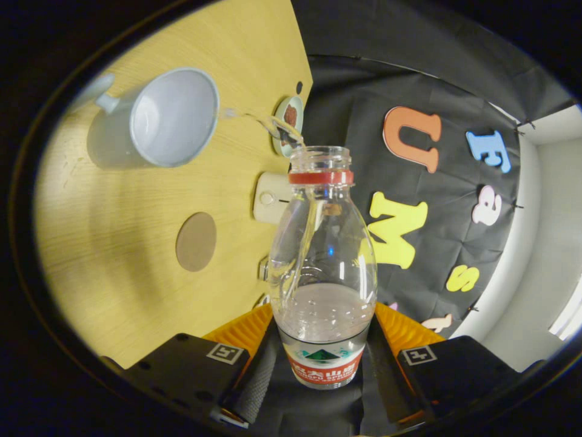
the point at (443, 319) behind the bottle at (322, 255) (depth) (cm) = 78
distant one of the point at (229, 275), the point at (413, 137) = point at (413, 137)
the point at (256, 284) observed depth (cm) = 58
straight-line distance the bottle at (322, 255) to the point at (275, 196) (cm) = 37
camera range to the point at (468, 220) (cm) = 73
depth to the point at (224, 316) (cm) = 40
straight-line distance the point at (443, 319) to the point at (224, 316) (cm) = 135
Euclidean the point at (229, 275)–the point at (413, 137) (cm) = 91
